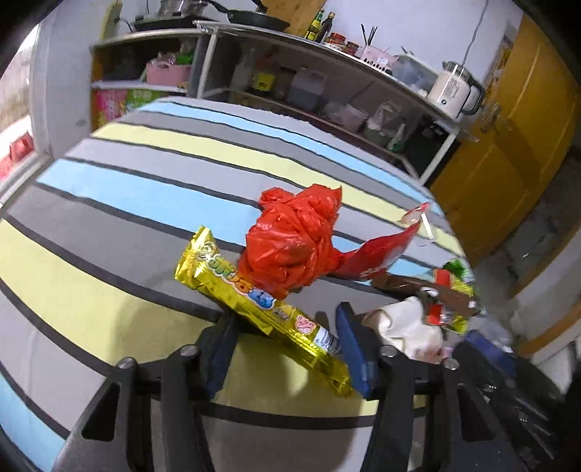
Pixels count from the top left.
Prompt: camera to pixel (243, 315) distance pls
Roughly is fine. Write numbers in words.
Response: eleven centimetres

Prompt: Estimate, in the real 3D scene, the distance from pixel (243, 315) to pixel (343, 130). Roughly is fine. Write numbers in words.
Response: one hundred eight centimetres

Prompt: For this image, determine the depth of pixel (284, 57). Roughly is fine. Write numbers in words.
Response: seventy-nine centimetres

